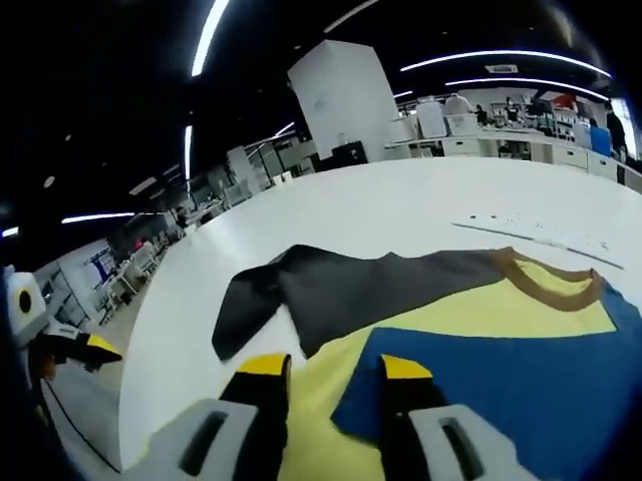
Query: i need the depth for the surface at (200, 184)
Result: Maybe 449.7cm.
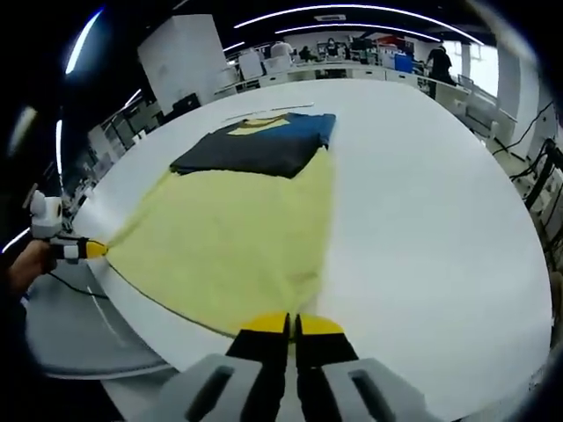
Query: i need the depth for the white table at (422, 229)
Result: Maybe 14.2cm.
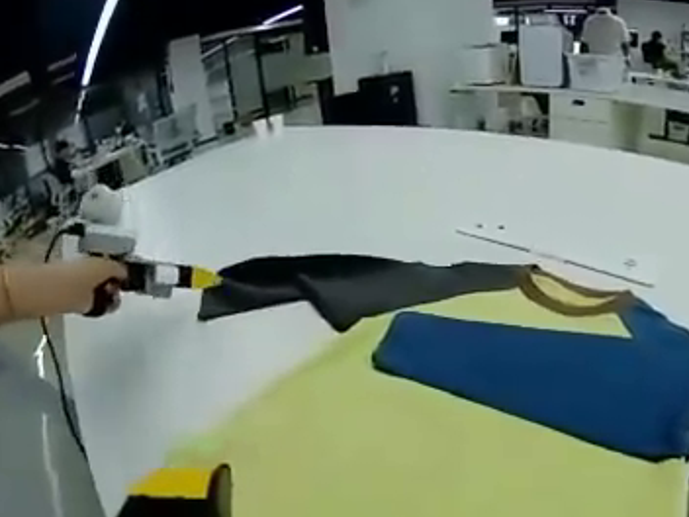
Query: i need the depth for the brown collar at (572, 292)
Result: Maybe 40.1cm.
